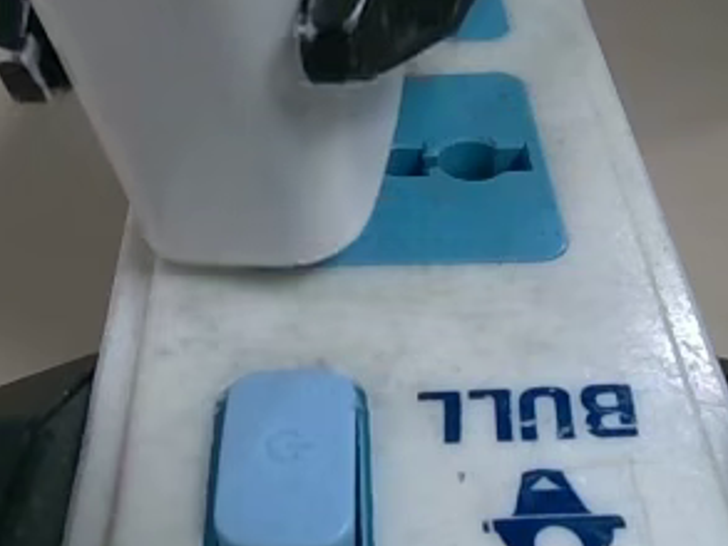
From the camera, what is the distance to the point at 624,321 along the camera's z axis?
9.4 centimetres

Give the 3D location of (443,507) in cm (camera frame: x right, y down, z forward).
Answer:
(0.6, 1.9, 7.9)

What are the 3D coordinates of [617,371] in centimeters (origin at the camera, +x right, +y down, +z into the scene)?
(2.3, 0.9, 8.9)

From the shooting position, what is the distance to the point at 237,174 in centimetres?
8.7

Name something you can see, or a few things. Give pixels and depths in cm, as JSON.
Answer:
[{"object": "power strip", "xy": [498, 443], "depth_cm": 8.4}]

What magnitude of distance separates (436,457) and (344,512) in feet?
0.038

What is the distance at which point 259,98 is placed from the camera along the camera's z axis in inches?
3.12

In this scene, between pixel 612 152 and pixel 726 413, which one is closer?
pixel 726 413

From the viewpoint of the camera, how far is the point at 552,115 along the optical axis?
0.119 metres

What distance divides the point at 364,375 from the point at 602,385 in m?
0.021

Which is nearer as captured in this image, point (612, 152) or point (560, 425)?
point (560, 425)

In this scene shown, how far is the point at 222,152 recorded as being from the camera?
85 mm

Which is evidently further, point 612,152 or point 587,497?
point 612,152

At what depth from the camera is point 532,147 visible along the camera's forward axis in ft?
0.371

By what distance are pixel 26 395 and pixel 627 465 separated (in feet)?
0.172

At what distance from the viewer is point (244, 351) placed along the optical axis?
0.294 ft

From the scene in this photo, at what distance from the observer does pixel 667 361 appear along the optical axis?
90 millimetres

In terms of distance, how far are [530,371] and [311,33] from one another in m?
0.036
